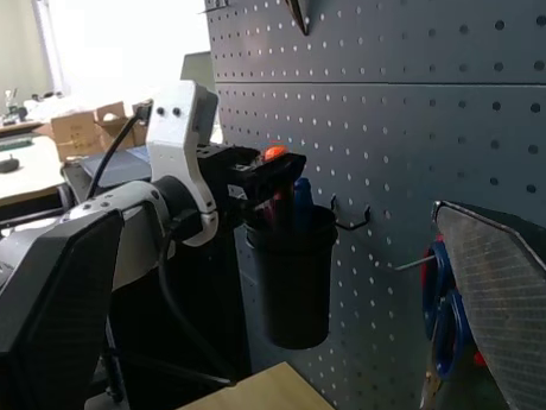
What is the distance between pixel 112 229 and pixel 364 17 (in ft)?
1.151

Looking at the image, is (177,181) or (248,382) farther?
(248,382)

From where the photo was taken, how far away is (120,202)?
0.989 feet

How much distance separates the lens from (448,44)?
1.072 ft

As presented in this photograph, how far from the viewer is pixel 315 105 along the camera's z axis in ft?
1.624

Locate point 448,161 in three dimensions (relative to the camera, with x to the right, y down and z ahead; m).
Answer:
(0.130, -0.033, 0.356)

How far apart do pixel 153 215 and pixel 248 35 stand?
361 millimetres

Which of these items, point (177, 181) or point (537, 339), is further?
point (177, 181)

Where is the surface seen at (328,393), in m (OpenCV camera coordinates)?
(0.075, 0.258, 0.658)

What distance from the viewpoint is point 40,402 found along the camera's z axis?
0.065m

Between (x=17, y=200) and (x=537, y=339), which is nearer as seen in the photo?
(x=537, y=339)

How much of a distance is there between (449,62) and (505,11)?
0.167 feet

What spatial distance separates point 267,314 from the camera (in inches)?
16.65

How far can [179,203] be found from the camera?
0.327 metres

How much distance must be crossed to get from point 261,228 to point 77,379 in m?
0.314

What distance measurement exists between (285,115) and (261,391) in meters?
0.346

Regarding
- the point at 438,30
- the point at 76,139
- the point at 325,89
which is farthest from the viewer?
the point at 76,139

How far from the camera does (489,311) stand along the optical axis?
91 millimetres

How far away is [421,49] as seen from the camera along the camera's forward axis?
347 mm

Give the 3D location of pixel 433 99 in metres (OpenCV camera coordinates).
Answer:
(0.119, -0.078, 0.351)

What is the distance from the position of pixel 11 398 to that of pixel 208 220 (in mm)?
271

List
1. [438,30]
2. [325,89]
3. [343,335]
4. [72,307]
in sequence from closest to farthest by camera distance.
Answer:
1. [72,307]
2. [438,30]
3. [325,89]
4. [343,335]

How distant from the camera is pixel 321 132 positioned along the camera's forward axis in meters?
0.497
